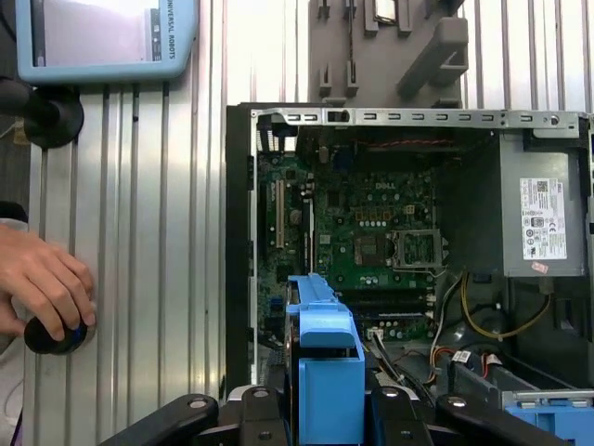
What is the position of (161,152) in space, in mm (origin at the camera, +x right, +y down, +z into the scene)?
(-181, -100, 496)

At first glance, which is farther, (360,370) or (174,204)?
(174,204)

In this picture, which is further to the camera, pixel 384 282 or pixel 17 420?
pixel 17 420

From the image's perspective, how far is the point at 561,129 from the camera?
1.112 feet

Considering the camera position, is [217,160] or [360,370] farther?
[217,160]

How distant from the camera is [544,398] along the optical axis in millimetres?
335

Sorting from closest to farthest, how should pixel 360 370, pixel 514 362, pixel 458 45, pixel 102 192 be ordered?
pixel 360 370, pixel 458 45, pixel 514 362, pixel 102 192

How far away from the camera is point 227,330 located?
0.31m

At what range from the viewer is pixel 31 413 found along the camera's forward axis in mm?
470

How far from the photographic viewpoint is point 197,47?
0.51 metres

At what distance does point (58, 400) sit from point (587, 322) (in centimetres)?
61.0

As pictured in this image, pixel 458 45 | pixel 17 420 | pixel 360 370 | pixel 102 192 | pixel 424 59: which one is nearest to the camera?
pixel 360 370

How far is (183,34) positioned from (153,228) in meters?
0.25

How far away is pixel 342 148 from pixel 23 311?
439mm

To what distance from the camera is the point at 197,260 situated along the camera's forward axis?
49.1 centimetres

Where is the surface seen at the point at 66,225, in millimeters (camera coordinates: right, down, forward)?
(-304, -2, 486)

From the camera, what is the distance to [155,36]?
47.2cm

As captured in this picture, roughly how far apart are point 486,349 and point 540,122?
0.903ft

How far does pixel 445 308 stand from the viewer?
47.8 centimetres

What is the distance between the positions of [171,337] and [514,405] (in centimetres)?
39.5

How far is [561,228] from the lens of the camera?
13.63 inches

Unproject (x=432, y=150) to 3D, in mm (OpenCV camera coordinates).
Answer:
(129, -73, 346)

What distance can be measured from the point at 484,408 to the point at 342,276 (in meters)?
0.37
